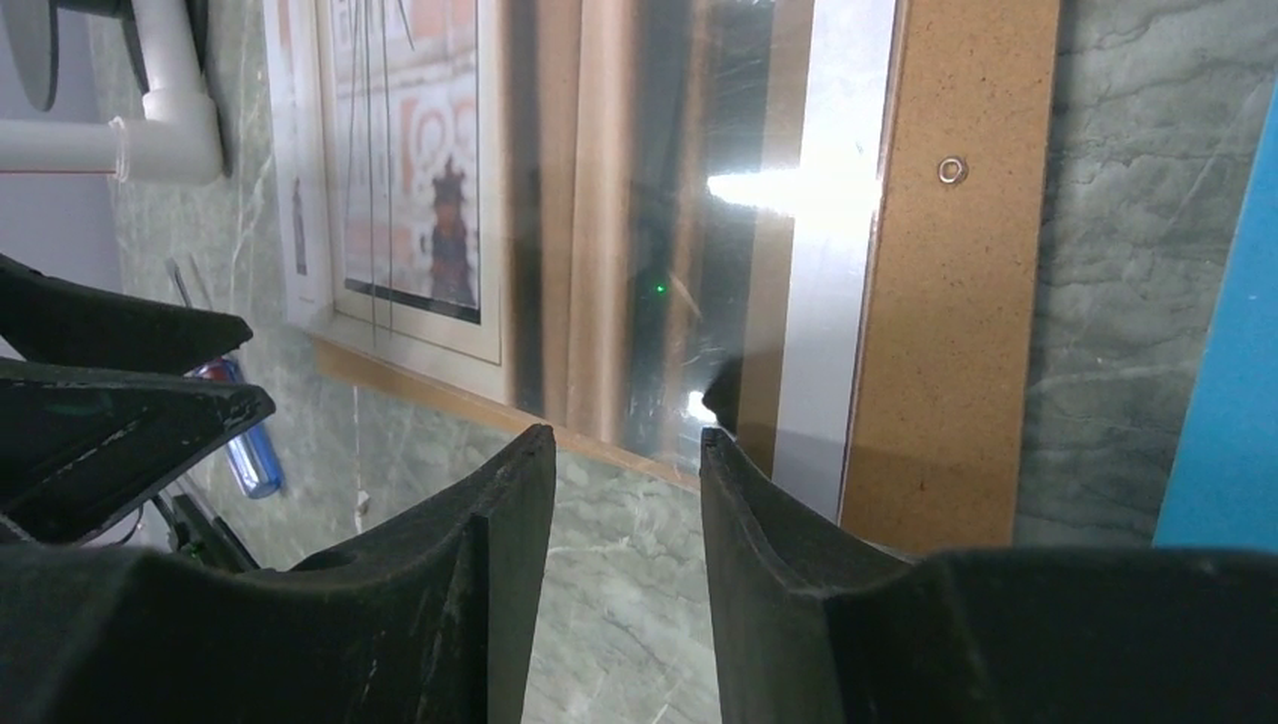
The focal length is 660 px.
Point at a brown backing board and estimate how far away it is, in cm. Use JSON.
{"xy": [933, 451], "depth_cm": 12.5}
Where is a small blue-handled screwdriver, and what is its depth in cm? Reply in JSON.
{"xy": [250, 451], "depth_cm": 39.6}
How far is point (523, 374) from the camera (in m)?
0.208
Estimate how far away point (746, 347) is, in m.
0.150
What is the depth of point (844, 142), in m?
0.129
